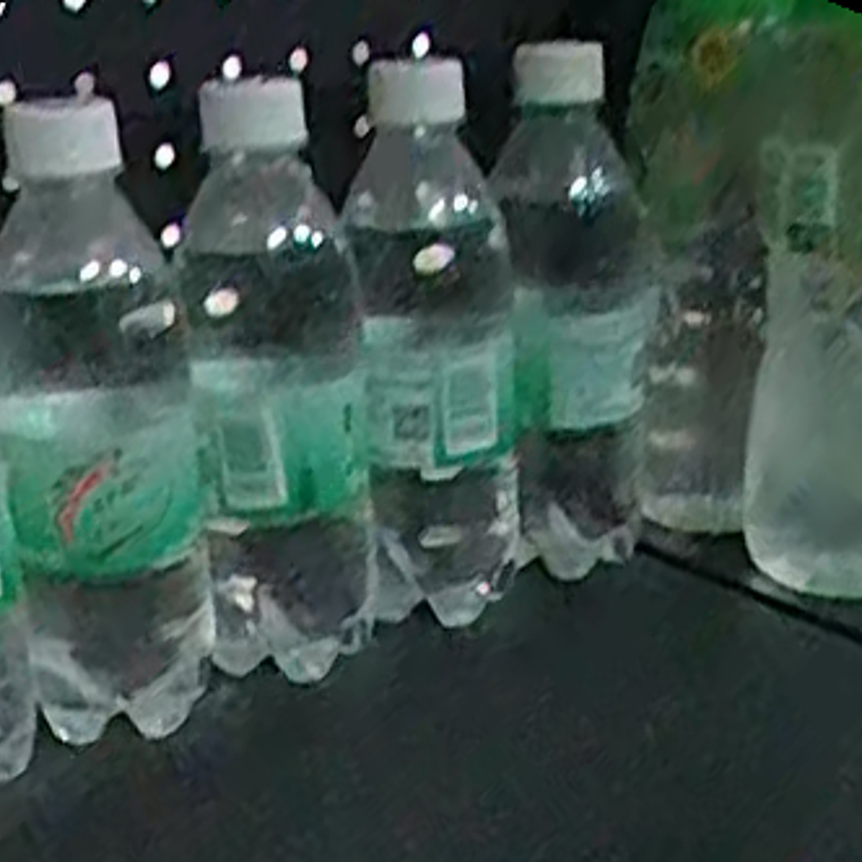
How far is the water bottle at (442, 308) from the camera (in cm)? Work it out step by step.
Edge pixels: (412, 59), (460, 628)
Real span ≈ 19.3 cm
Apparent span = sqrt((460 - 412)^2 + (628 - 59)^2) = 571 px
Focal length ≈ 1540 px
Depth = focal length * real span / apparent span = 1540 * 19.3 / 571 = 52.1 cm
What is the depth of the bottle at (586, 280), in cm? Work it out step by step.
Edge pixels: (555, 41), (603, 564)
Real span ≈ 18.9 cm
Apparent span = sqrt((603 - 555)^2 + (564 - 41)^2) = 525 px
Depth = focal length * real span / apparent span = 1540 * 18.9 / 525 = 55.4 cm
